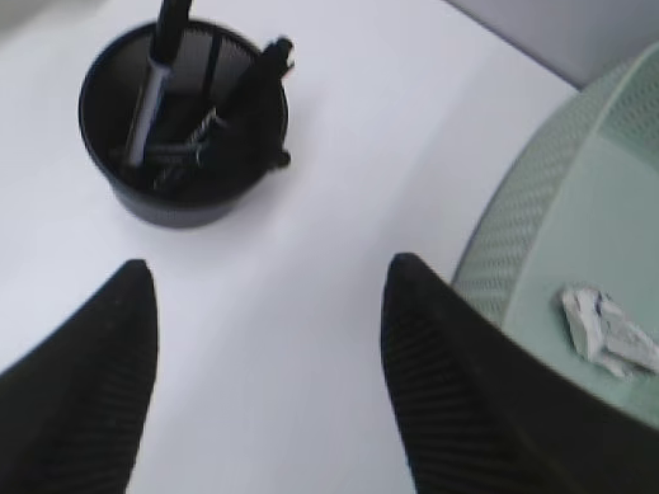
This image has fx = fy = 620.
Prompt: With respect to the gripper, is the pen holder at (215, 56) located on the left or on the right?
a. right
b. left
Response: b

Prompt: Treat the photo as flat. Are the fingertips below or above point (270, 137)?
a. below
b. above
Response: a

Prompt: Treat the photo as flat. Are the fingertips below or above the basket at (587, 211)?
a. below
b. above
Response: a

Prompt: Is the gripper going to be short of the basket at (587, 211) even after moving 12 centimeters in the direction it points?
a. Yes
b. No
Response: a

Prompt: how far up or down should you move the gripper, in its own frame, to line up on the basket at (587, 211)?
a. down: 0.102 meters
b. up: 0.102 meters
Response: a

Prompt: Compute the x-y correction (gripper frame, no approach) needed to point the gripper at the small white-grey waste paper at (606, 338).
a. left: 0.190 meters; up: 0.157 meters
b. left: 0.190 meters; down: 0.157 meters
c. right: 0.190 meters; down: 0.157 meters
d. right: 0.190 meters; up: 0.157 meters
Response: c

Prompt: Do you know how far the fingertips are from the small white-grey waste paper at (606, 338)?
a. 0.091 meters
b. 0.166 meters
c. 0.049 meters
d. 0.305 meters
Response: d

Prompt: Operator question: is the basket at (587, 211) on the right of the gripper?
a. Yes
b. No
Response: a

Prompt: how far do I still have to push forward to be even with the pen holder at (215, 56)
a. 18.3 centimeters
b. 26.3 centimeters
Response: a

